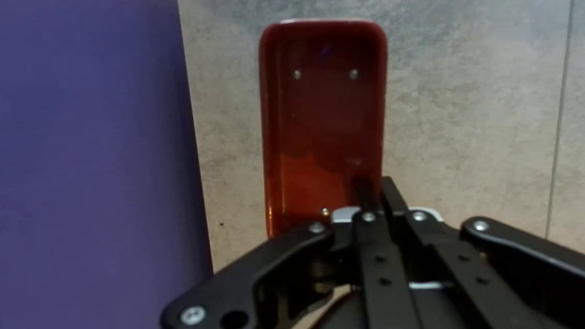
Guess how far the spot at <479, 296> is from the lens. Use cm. about 8.1 centimeters
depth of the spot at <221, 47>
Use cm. about 23.6 centimeters
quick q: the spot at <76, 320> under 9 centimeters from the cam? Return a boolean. false
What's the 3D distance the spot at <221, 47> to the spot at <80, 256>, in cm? about 14.8 centimeters
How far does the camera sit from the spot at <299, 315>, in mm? about 115 millimeters
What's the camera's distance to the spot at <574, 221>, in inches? about 8.1 inches
